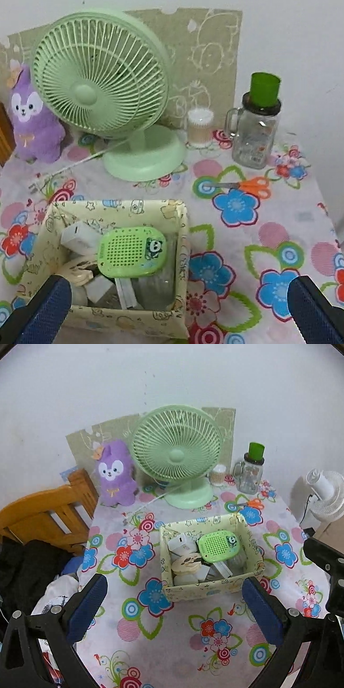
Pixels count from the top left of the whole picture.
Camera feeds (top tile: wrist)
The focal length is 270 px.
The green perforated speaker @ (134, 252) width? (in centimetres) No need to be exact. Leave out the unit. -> 9
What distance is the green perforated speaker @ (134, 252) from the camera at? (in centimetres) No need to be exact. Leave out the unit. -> 34
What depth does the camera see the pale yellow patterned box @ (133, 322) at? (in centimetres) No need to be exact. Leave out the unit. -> 27
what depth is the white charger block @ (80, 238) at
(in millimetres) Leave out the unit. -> 351
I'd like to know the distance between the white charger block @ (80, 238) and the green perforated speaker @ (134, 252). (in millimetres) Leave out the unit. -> 82
